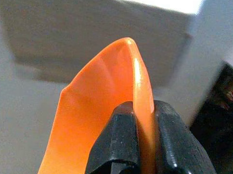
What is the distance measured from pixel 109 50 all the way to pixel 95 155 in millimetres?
83

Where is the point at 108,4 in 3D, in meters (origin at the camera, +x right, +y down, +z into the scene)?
(-0.013, -0.140, 0.332)

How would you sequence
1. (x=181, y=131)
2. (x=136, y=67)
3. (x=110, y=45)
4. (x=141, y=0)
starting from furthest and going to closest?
1. (x=141, y=0)
2. (x=110, y=45)
3. (x=136, y=67)
4. (x=181, y=131)

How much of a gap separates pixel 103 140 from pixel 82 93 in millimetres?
130

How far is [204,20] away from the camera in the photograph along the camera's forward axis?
0.36 metres

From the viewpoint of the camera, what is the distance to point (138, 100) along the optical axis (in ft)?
0.25

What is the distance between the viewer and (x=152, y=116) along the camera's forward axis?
0.236 feet

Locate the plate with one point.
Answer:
(95, 112)

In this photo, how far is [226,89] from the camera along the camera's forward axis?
43.1 centimetres

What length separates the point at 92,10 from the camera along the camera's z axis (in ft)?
1.10

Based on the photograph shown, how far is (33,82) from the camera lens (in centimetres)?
42.4

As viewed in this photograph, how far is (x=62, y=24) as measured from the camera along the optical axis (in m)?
0.34

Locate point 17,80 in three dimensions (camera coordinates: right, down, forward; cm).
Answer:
(-20.8, -1.3, 41.9)

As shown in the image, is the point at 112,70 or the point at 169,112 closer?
the point at 169,112

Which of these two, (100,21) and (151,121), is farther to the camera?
(100,21)

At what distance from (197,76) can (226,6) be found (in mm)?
157

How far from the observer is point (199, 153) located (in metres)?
0.06

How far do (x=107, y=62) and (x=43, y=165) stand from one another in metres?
0.14
